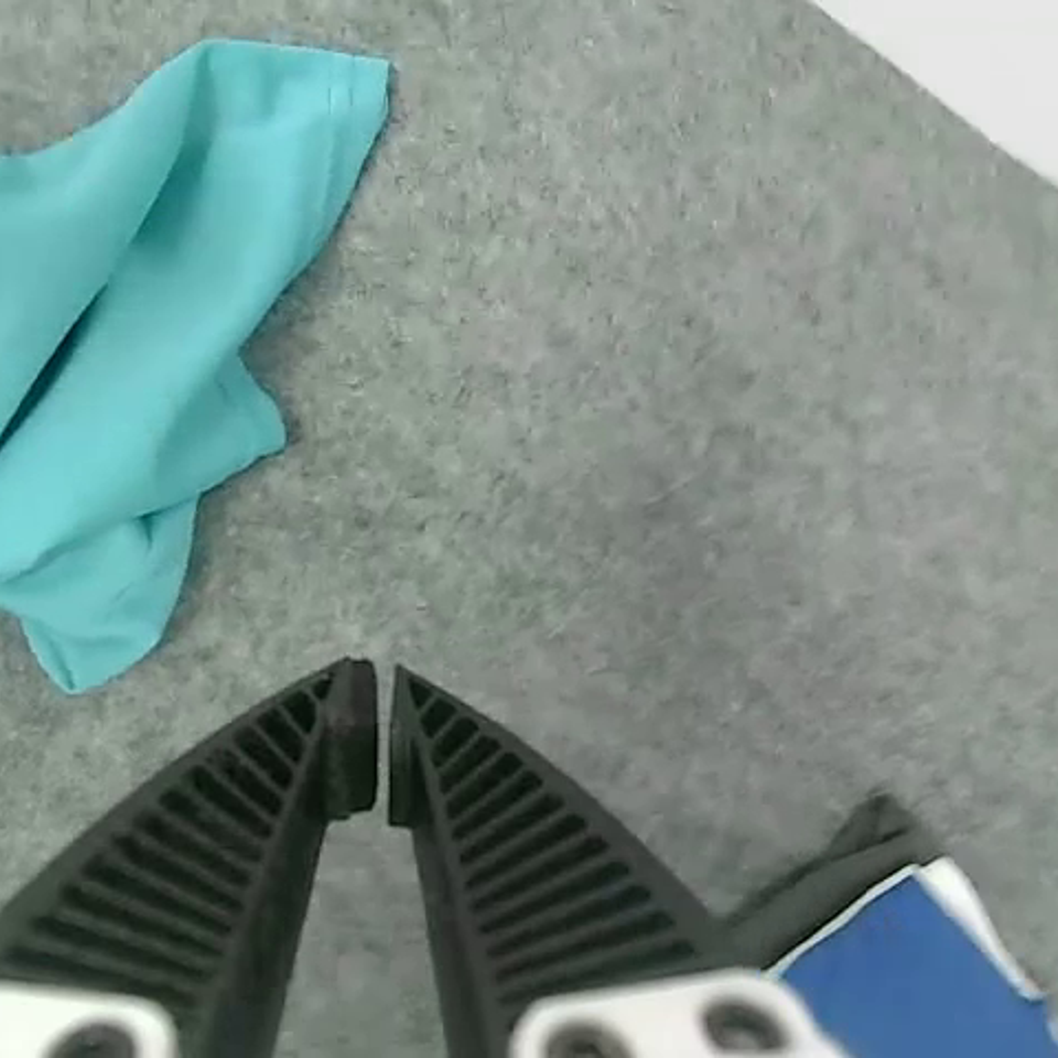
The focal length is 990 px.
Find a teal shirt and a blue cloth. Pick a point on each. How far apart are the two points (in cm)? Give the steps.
Teal shirt: at (7, 395), depth ≈ 26.9 cm
Blue cloth: at (920, 970), depth ≈ 32.0 cm
Gap across the image ≈ 32.4 cm
Depth gap = 32.0 - 26.9 = 5.1 cm
Total distance = √(gap across the image² + depth gap²) = √(32.4² + 5.1²) = 32.8 cm
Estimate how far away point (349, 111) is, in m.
0.32
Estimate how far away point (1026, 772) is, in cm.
39.7
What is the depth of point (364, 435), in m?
0.32
